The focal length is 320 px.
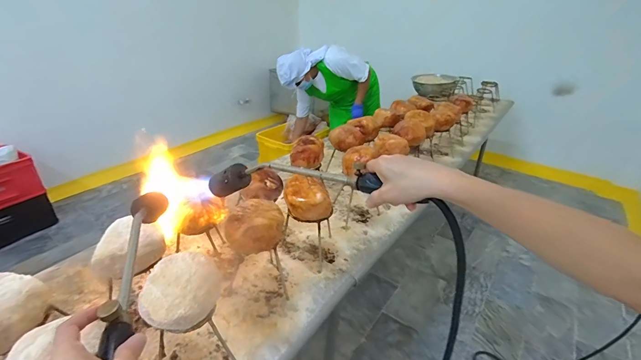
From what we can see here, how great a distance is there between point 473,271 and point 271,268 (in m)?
1.671

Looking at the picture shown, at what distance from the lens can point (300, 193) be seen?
82.5 centimetres

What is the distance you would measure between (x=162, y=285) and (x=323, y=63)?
203.6 cm

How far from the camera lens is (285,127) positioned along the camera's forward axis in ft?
9.298

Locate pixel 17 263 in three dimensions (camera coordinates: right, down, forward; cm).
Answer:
(-189.3, 52.2, 199.4)

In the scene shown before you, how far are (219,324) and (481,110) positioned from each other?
7.952 ft

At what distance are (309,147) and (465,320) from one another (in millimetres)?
1296

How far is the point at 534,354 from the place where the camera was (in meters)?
1.540

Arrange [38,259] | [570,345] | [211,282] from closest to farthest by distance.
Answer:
[211,282]
[570,345]
[38,259]

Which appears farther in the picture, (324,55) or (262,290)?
(324,55)

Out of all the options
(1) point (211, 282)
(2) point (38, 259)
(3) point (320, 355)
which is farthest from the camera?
(2) point (38, 259)

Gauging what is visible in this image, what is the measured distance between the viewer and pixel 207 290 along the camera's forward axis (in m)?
0.571

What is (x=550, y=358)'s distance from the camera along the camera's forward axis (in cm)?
152.7

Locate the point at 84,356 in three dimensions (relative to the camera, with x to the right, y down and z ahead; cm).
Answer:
(-18.6, 13.9, 25.3)

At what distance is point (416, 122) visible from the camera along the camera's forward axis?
4.248ft

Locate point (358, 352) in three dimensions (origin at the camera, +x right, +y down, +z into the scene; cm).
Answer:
(17.5, 79.7, 147.2)

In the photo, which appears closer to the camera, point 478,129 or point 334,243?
point 334,243

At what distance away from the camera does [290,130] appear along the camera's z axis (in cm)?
285.7

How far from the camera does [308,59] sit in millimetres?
2268

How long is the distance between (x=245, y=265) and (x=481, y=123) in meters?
2.062

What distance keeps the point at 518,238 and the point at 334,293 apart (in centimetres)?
55.4

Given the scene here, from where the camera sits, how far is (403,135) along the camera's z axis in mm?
1311

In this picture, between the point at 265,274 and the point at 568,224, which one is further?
the point at 265,274
